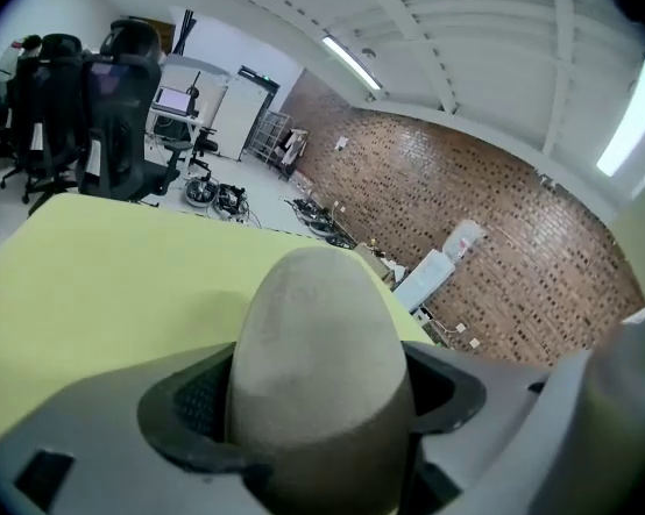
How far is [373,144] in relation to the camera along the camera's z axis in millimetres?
2935

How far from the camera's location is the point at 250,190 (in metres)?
2.635

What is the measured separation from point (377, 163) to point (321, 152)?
175.3 cm

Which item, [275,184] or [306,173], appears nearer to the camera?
[275,184]

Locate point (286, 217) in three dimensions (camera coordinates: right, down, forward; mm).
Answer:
(-511, -576, 2486)

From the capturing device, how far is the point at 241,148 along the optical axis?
3.621 m

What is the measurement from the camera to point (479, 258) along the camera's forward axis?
168.5 centimetres

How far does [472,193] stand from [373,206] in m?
1.493

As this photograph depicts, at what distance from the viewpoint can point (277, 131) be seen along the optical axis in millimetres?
5389

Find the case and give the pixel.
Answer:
(316,364)

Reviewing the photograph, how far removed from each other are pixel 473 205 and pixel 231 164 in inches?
170.65

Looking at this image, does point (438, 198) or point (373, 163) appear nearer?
point (438, 198)

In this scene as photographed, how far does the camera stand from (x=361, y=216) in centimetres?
300.9

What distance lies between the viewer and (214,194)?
1.640m

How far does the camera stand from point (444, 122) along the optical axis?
1.984 meters

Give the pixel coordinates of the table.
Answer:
[83, 271]

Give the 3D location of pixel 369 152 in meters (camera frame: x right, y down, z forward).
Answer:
(0.888, -1.961, 2.982)

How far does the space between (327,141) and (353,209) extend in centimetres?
214.3

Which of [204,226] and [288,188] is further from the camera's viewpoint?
[288,188]
